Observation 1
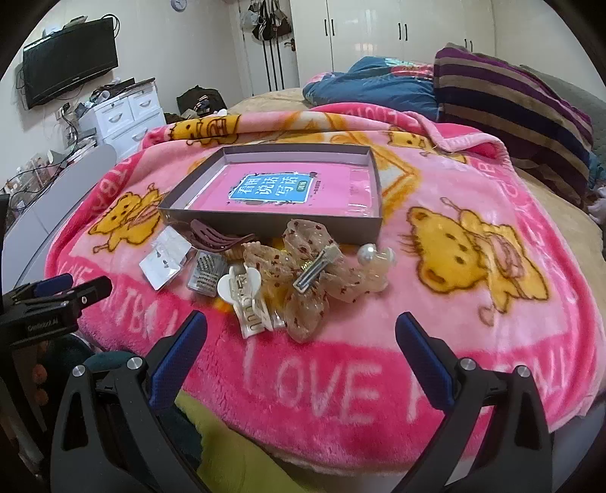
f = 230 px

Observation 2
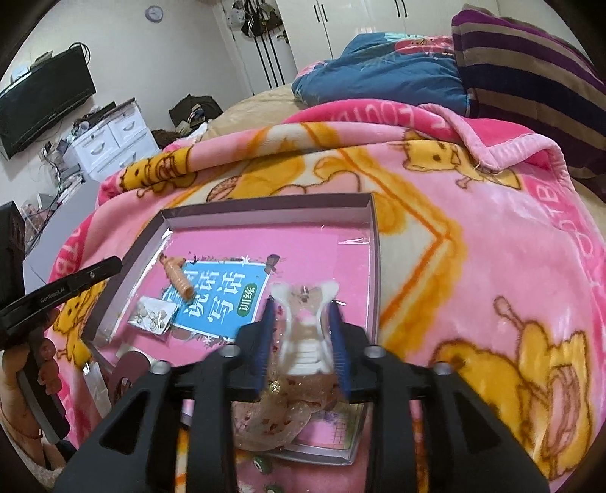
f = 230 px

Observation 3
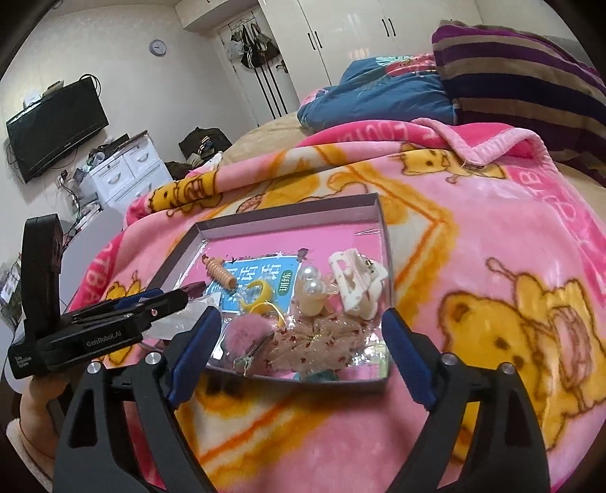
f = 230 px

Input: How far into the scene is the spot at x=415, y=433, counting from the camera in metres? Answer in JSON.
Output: {"result_m": 0.111}
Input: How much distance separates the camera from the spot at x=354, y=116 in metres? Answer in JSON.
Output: {"result_m": 0.515}
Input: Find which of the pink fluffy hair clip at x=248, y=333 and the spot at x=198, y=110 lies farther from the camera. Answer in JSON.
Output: {"result": "spot at x=198, y=110"}
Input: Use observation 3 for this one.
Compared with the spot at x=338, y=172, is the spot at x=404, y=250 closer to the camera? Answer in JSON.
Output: {"result": true}
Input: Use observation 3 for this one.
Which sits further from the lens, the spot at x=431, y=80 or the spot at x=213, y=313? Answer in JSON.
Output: {"result": "spot at x=431, y=80"}
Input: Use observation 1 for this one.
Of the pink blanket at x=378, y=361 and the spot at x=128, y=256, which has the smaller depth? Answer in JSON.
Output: {"result": "pink blanket at x=378, y=361"}
